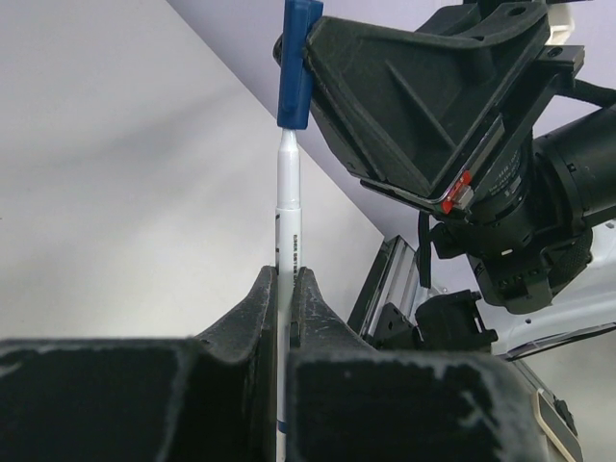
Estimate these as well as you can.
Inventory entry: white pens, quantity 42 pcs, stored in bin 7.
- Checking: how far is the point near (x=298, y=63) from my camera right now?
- 11.7 centimeters
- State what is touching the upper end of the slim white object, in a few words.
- A blue pad on the robot's gripper
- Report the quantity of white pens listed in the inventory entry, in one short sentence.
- The entry lists 42 pcs of white pens.
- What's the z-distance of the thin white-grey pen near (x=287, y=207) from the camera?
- 13.2 centimeters
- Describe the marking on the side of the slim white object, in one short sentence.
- It has small dark printing running along its length.
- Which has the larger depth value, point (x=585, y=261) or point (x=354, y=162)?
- point (x=585, y=261)
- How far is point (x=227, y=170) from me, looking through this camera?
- 50.6 centimeters
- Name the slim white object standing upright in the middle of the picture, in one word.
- Pen
